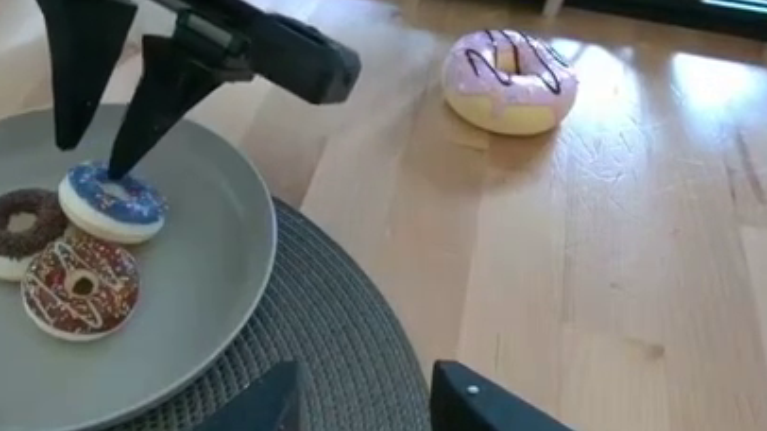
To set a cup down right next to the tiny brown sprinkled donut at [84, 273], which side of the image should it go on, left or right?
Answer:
left
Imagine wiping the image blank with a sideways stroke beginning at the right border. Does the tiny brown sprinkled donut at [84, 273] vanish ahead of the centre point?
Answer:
no
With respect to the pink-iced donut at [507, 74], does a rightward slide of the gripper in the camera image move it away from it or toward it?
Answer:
toward it
